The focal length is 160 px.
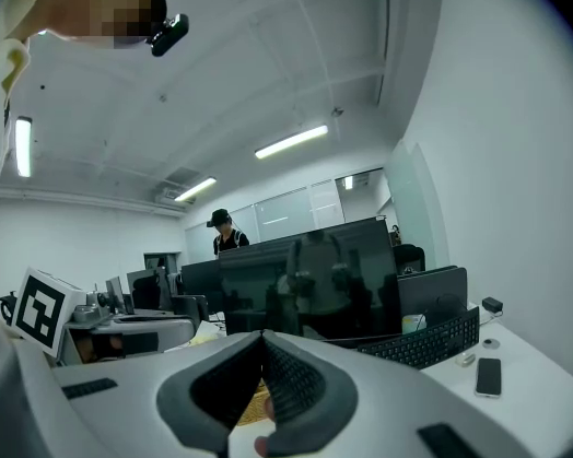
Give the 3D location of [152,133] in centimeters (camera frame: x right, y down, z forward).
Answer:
(-222.6, -173.2, 214.5)

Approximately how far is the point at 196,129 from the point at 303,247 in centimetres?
316.9

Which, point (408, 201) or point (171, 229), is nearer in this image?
point (408, 201)

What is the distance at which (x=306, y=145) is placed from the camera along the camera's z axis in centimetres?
310.1

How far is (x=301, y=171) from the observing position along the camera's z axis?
3.102 meters

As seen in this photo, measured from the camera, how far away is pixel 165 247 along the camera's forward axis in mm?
3558

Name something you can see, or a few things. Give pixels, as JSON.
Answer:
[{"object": "wooden box", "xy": [250, 410]}]

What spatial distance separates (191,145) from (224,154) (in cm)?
76.0

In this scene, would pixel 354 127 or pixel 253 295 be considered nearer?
pixel 253 295

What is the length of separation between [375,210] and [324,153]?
137.5cm

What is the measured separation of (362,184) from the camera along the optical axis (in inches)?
114.31

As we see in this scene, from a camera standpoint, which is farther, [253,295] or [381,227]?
[253,295]

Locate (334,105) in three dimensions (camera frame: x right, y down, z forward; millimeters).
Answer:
(708, -1766, 2108)

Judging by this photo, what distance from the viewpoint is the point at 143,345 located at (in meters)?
0.097

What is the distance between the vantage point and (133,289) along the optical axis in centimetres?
86.1

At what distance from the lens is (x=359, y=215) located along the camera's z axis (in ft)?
9.479

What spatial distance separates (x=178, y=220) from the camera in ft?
13.356

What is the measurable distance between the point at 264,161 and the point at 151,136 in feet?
7.193
